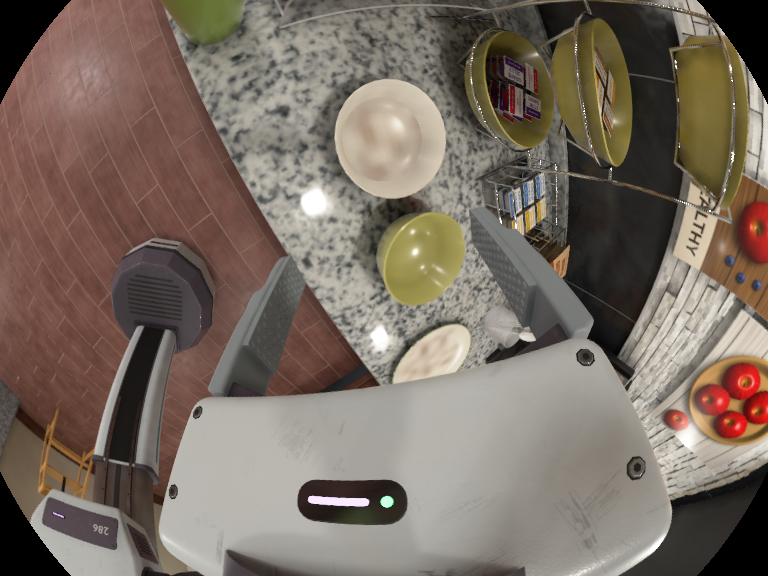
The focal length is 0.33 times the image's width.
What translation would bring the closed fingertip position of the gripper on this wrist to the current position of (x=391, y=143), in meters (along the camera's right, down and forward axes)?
(0.012, -0.173, 0.165)

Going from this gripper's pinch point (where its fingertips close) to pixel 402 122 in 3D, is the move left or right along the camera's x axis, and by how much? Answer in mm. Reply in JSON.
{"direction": "right", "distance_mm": 27}

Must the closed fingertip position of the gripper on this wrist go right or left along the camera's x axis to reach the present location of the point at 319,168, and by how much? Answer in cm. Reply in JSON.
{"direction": "left", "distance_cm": 8.0}

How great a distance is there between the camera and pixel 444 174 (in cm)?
38.0

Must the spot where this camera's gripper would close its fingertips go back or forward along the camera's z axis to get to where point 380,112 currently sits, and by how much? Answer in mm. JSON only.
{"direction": "forward", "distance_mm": 137}

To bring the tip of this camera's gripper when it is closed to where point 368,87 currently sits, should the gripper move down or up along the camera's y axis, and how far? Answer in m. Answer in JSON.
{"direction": "up", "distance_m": 0.202}

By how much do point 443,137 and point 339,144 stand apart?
0.462ft

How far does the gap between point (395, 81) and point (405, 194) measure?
0.146 meters

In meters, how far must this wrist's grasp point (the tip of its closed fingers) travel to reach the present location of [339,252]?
0.228

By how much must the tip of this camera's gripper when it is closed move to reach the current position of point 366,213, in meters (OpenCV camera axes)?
(-0.023, -0.083, 0.208)

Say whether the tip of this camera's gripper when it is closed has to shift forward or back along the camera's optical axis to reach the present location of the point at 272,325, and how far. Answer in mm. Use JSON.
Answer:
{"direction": "back", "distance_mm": 33}

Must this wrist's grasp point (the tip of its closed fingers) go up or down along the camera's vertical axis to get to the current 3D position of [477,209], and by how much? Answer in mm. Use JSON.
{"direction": "up", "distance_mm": 19}

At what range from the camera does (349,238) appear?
35.9 cm

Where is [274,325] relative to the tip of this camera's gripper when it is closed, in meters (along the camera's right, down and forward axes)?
(-0.050, 0.041, -0.032)

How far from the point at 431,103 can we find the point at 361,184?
0.473 ft

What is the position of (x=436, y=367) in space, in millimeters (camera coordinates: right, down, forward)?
(131, 198, 609)

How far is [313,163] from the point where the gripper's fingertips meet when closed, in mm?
213

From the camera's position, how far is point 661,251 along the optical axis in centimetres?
32.5

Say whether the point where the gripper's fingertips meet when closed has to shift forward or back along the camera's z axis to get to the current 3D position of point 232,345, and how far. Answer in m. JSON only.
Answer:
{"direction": "back", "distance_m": 0.053}

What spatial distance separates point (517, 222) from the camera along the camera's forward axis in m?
0.437
